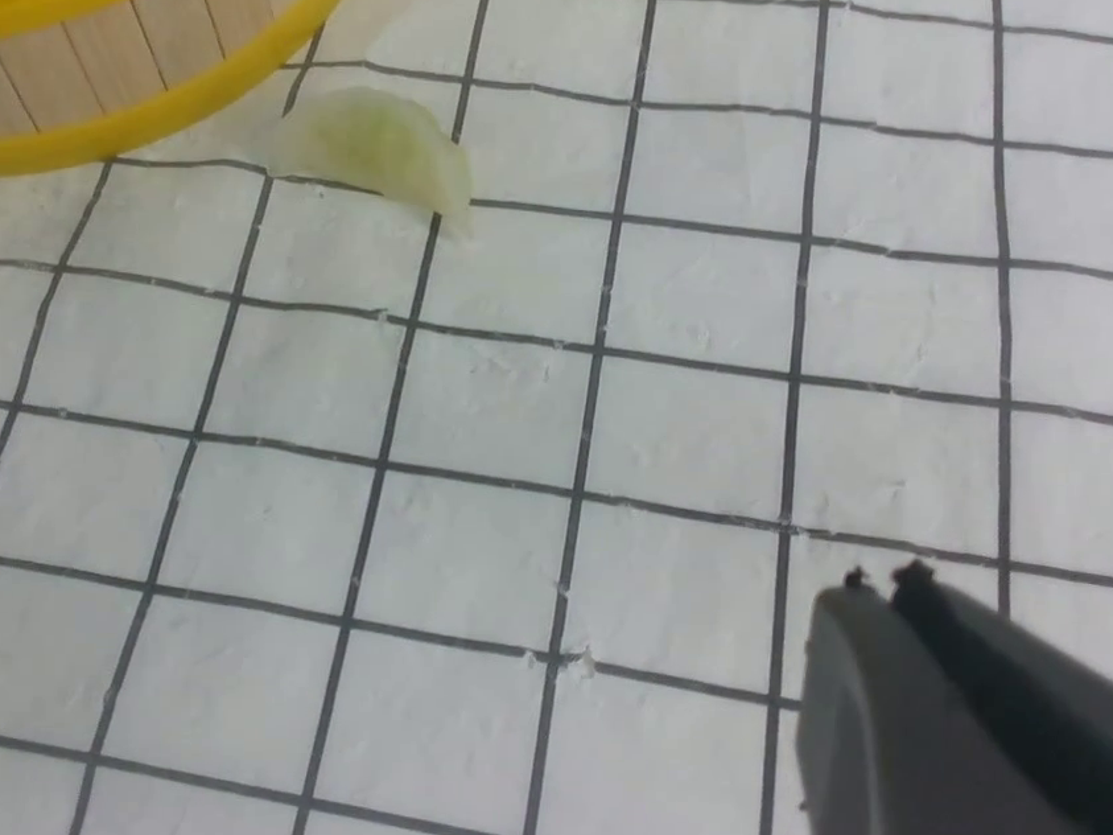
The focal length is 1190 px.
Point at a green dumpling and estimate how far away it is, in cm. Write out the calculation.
Position in the image: (379, 149)
Opposite edges: (281, 117), (473, 180)
Size in the image = √((473 − 281)² + (180 − 117)²) = 202 px
Real size ≈ 6.1 cm
Depth = focal length × real size / size in the image = 1190 × 6.1 / 202 = 35.9 cm
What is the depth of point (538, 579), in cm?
28.8
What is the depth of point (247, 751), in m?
0.275
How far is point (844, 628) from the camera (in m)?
0.099
